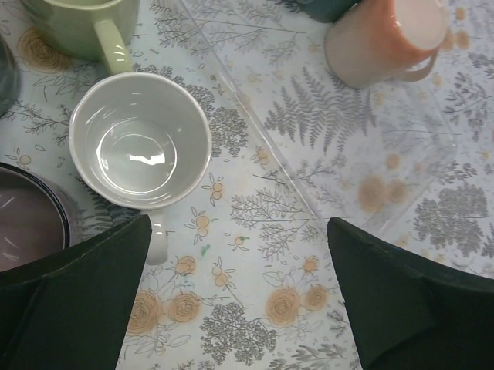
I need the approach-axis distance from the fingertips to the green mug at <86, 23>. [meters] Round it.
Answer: about 0.12m
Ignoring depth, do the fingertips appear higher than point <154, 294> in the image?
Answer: yes
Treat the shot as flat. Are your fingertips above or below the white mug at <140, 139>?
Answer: below
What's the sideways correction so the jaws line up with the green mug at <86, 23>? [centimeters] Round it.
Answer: left by 10cm
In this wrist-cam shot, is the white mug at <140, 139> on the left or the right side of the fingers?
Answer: left
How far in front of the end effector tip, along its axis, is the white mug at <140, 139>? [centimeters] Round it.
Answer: about 13cm
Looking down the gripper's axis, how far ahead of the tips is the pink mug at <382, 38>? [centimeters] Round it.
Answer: about 21cm
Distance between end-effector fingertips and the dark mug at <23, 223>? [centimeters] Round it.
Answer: about 20cm
